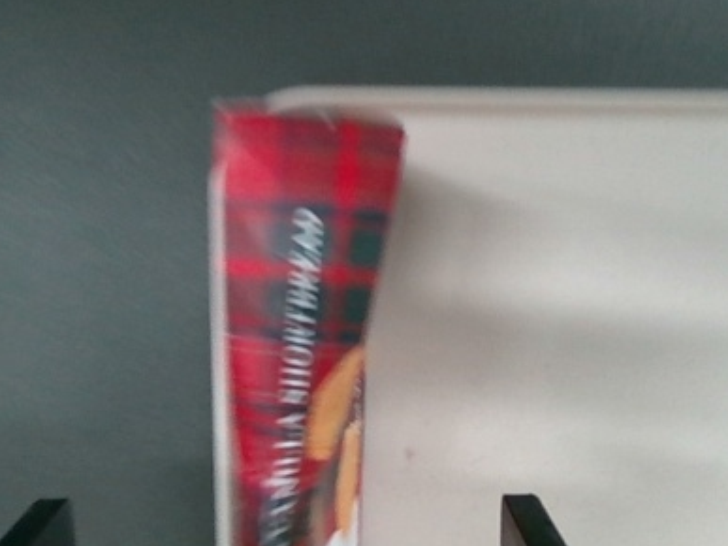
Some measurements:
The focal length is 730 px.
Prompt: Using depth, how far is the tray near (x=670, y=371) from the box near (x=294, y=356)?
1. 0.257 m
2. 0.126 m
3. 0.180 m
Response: 3

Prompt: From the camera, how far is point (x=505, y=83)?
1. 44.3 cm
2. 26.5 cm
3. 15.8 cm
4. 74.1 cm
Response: 2

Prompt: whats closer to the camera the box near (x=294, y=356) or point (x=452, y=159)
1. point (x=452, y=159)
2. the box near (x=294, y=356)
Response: 2

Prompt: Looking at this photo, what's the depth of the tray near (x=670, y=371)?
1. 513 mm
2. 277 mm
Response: 2

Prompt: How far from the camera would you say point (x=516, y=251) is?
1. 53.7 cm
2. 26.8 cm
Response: 2

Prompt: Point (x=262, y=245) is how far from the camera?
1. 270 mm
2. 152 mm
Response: 2

